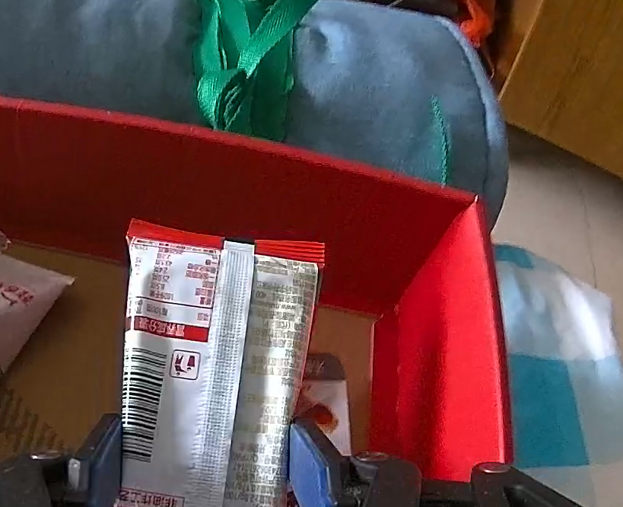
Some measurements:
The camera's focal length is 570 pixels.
How far into the scene is the open red cardboard box at (x=120, y=164), counting from the camera, in m? No need to be exact.

0.19

Check: pixel (x=355, y=271) nearer than 0.1 metres to camera? True or false?

false

